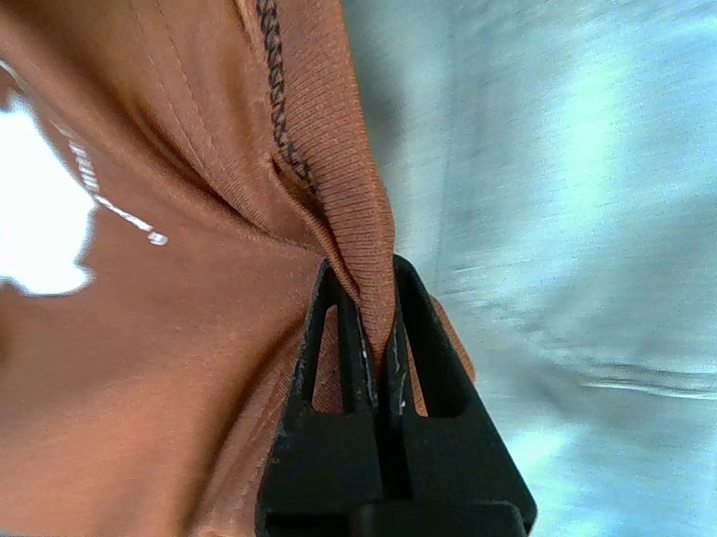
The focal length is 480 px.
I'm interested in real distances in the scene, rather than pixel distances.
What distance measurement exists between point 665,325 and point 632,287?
0.018 meters

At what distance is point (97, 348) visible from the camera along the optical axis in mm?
184

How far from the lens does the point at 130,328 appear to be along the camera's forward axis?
17.9 cm

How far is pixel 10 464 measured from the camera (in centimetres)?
19.3

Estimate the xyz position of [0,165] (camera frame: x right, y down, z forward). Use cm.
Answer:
(-12.9, -3.7, 16.3)

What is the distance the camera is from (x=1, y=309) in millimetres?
184

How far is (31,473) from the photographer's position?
193 millimetres

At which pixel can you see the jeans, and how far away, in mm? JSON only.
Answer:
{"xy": [589, 224], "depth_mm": 158}

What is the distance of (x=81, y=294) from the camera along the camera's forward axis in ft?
0.594

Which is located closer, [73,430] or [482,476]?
[482,476]

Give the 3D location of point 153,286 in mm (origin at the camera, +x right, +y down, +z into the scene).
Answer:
(-76, 6, 171)

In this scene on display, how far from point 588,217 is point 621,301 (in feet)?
0.108

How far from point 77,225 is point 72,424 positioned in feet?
0.277

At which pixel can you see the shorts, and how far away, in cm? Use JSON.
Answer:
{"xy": [140, 321], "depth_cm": 17.7}

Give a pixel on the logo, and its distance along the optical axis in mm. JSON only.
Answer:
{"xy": [13, 201], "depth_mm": 169}

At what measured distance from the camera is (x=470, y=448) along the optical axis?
3.08 inches

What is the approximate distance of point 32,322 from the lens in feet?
0.608
